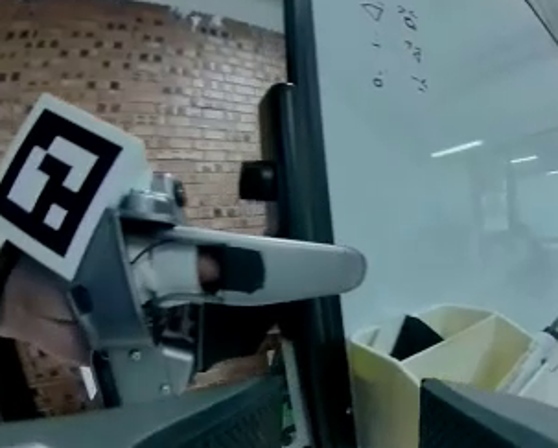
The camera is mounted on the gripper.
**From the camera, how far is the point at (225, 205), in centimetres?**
Maybe 137.4 centimetres.

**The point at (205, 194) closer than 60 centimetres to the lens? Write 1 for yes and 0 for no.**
0

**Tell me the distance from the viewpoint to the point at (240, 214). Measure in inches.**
I'd say 55.2 inches.

